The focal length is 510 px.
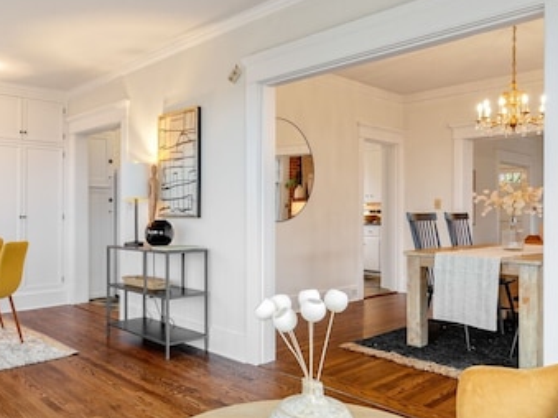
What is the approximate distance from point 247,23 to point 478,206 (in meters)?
4.49

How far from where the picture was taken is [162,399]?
3.07 m

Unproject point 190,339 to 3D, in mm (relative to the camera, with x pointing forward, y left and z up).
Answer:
(3989, 702, -1020)

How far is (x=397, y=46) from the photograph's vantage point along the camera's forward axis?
286 cm

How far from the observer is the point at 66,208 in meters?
5.99

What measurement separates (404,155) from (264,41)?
3.64 metres

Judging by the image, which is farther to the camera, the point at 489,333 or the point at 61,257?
the point at 61,257

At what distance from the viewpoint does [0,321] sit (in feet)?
15.3

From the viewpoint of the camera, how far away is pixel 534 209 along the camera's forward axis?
4.66 meters

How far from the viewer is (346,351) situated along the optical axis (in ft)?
13.5

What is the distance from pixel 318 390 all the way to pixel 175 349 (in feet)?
10.2

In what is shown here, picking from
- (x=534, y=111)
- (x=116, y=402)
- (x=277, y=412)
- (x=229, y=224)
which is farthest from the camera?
(x=534, y=111)

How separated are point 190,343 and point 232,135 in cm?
178

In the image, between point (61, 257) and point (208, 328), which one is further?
point (61, 257)

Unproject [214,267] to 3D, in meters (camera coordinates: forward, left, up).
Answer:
(4.12, 0.53, -0.47)

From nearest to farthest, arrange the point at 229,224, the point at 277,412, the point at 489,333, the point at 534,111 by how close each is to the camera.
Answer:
the point at 277,412
the point at 229,224
the point at 489,333
the point at 534,111

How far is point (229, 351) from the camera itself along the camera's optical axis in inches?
156

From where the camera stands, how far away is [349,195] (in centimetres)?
620

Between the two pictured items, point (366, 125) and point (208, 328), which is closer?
point (208, 328)

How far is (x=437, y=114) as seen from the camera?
256 inches

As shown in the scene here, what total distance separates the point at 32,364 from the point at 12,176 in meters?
2.73

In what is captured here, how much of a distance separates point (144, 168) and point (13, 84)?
7.46 ft

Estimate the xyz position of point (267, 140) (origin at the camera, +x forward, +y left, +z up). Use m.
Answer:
(3.75, 0.09, 0.50)
